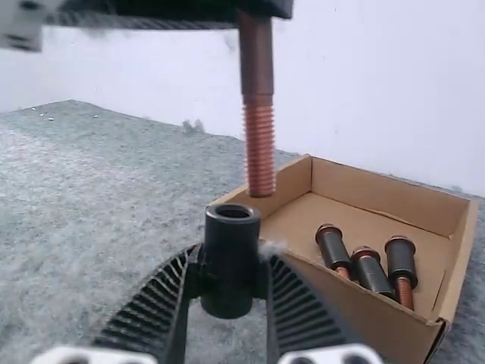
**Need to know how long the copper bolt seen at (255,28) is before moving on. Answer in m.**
0.049 meters.

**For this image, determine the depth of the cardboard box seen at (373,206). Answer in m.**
0.317 meters.

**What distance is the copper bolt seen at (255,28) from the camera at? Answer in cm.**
9.0 centimeters.

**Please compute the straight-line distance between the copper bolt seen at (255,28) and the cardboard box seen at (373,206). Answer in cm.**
26.1 centimeters.

